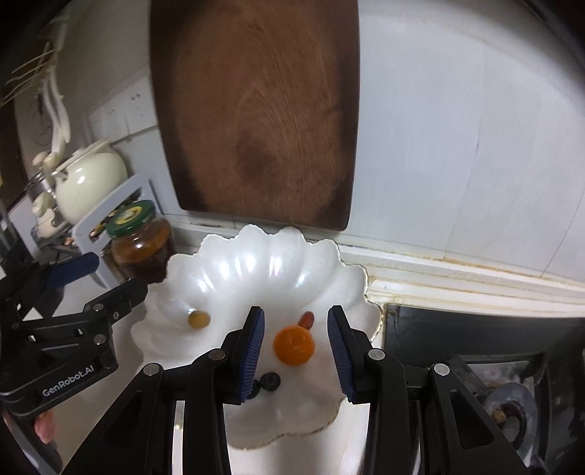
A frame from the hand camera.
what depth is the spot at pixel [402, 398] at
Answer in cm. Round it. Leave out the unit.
5
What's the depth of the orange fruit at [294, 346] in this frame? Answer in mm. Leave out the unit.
221
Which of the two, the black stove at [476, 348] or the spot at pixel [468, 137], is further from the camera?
black stove at [476, 348]
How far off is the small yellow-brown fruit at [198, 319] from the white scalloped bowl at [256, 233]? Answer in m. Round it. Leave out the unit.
0.15
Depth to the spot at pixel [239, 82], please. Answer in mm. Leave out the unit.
185
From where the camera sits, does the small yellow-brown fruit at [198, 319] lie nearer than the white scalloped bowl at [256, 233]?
Yes.
